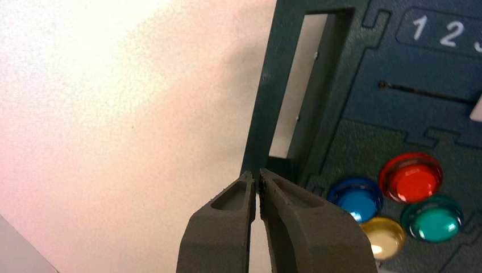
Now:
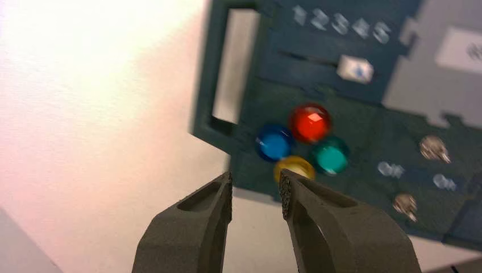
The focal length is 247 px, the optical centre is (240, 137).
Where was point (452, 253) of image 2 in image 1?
out of view
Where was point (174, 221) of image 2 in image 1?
on the gripper
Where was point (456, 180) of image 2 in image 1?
out of view
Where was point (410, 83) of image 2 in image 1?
out of view
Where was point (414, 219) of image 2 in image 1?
out of view
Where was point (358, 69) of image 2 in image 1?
out of view
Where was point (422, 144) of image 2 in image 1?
out of view
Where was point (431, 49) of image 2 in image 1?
out of view
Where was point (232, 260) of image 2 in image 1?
out of view
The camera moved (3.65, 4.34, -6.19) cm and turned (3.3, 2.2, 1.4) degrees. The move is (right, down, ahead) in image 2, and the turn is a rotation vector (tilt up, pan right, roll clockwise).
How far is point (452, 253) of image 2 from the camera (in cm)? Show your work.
Same point in image 1: out of view, so can't triangulate
Estimated depth ≈ 33.6 cm
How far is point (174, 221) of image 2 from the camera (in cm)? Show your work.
Same point in image 1: it moves with the camera, so can't triangulate
Estimated depth ≈ 7.8 cm
